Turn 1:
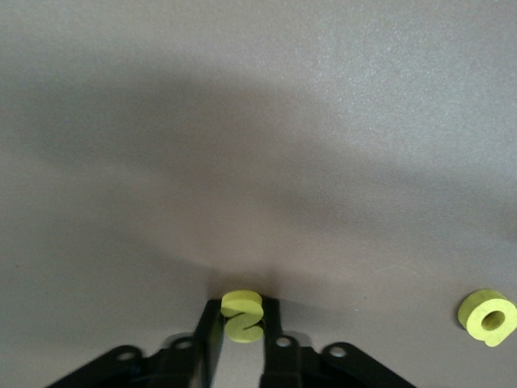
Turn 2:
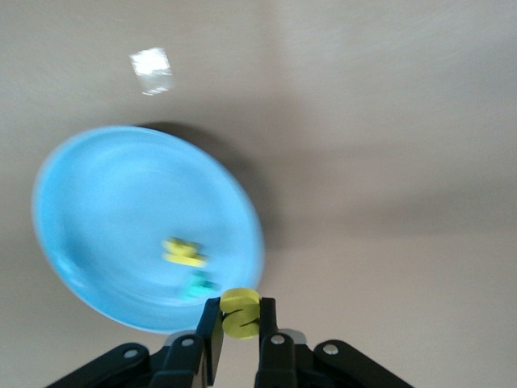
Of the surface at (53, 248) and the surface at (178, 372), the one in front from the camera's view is the surface at (178, 372).
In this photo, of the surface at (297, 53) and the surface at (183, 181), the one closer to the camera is the surface at (297, 53).
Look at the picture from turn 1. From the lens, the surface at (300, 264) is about 14.6 cm away.
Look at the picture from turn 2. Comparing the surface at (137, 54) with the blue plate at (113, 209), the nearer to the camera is the surface at (137, 54).
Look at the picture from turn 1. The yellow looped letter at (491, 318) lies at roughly 15.2 cm from the camera.
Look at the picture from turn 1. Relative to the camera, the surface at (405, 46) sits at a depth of 11.8 cm.
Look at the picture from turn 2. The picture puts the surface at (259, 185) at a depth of 25.9 cm.
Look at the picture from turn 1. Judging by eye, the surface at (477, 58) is 11.9 cm from the camera.
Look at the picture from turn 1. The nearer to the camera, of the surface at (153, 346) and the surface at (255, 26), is the surface at (255, 26).
